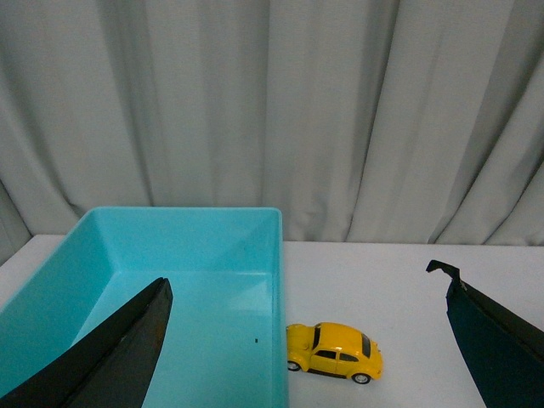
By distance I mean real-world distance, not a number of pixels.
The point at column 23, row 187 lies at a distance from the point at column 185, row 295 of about 28 centimeters.
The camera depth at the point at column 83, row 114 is 40 centimeters.
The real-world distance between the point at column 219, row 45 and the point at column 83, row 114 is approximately 18 centimeters.
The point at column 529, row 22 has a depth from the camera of 35 centimeters.
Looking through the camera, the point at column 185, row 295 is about 43 centimeters away.
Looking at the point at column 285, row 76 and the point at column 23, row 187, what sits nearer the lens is the point at column 285, row 76.
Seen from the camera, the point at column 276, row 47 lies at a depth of 36 centimeters.
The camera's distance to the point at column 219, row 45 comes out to 37 centimeters.
